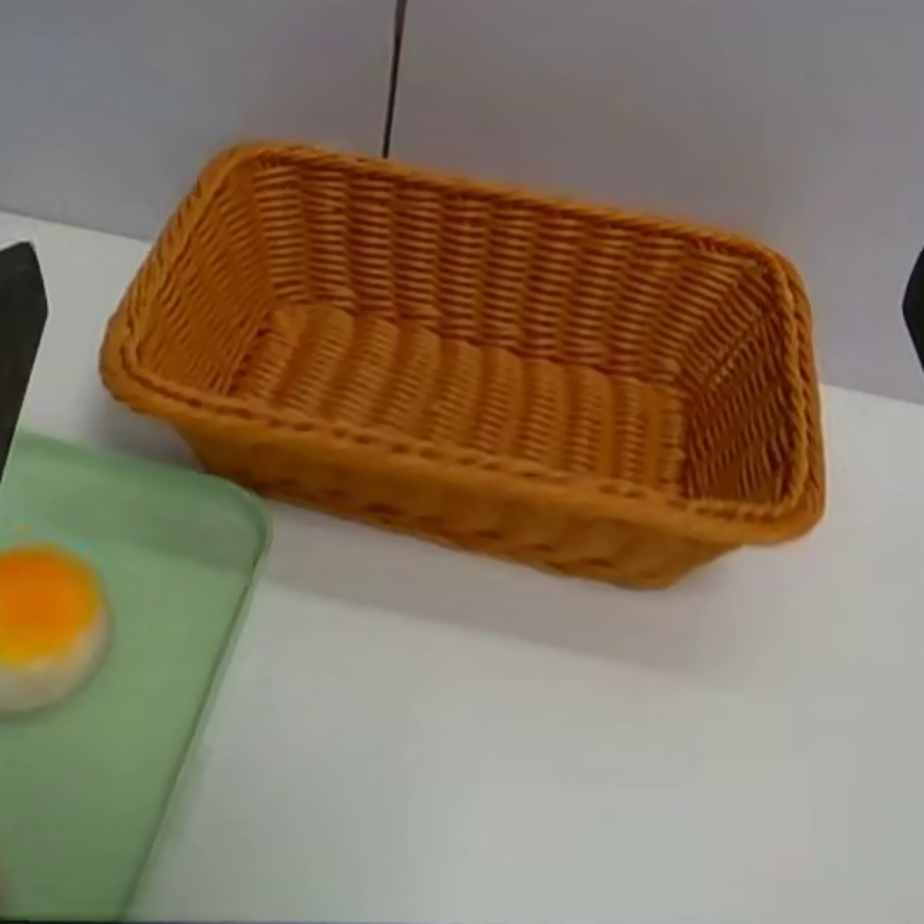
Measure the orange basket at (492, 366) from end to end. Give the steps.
True size ≈ 28.8 cm
Opposite edges: (128, 294), (822, 440)
Size in pixels = √((822 - 128)² + (440 - 294)²) = 709 px
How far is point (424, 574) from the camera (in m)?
0.493
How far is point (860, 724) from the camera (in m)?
0.457
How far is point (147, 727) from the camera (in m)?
0.425
